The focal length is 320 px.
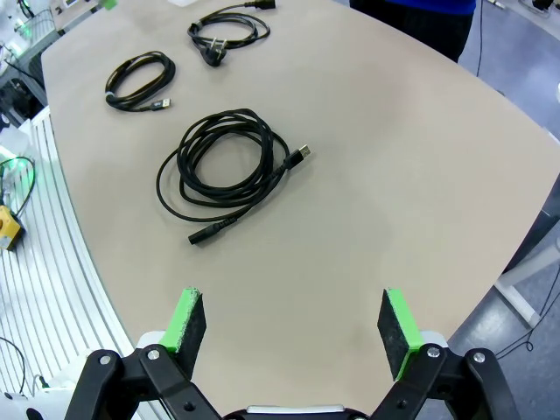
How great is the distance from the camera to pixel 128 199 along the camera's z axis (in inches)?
15.33

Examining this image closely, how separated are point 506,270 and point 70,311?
141.1cm

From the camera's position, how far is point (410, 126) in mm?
375

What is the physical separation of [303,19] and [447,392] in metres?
0.599

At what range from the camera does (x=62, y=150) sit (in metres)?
0.462

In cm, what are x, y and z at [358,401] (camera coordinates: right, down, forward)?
(7.2, 17.0, 25.6)

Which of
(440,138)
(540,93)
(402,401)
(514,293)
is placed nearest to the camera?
(402,401)

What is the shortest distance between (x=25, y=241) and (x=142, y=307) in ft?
1.681

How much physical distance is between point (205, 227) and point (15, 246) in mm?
611

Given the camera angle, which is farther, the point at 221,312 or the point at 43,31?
the point at 43,31

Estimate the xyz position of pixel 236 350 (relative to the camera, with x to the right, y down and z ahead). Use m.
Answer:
(-0.043, 0.130, 0.292)

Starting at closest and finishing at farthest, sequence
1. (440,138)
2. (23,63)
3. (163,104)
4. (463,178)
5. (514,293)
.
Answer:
(463,178) → (440,138) → (163,104) → (514,293) → (23,63)

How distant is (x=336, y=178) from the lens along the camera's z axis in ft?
1.172

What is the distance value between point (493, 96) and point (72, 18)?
1.872 metres

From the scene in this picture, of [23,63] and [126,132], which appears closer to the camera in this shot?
[126,132]

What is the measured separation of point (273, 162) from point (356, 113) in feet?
0.437

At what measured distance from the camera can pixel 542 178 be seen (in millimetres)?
318

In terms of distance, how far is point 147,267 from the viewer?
34.3 centimetres

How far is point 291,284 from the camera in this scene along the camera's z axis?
313 mm

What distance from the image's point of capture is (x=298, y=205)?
34.9 cm

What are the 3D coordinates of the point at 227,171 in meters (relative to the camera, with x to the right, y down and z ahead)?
(-0.064, -0.056, 0.382)

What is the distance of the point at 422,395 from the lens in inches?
3.08

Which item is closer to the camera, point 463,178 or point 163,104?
point 463,178
